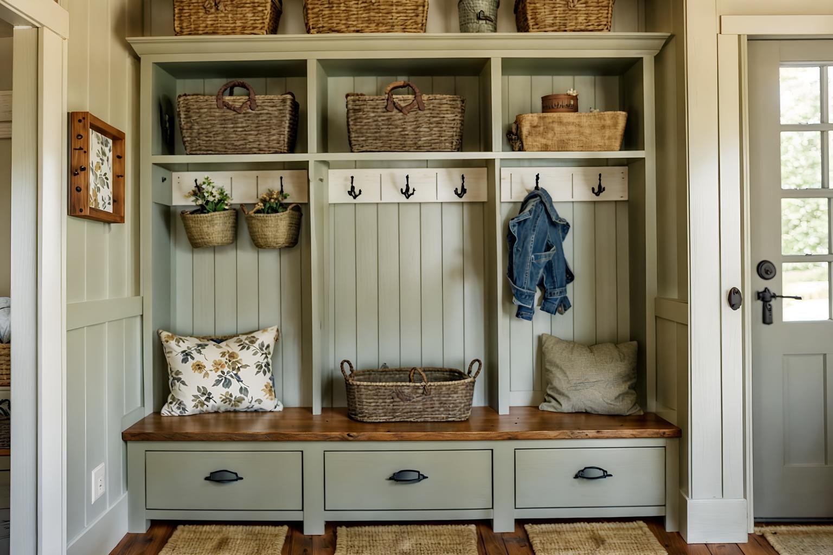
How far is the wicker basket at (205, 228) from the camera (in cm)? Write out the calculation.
Opposite edges: (184, 227), (237, 225)
Actual size ≈ 23.1 cm
Apparent size = √((237 - 184)² + (227 - 225)²) = 53 px
Focal length ≈ 630 px
Depth = focal length × actual size / apparent size = 630 × 23.1 / 53 = 274.6 cm
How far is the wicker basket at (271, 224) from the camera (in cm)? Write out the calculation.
Opposite edges: (242, 210), (301, 210)
Actual size ≈ 25.9 cm
Apparent size = 301 - 242 = 59 px
Depth = focal length × actual size / apparent size = 630 × 25.9 / 59 = 276.6 cm
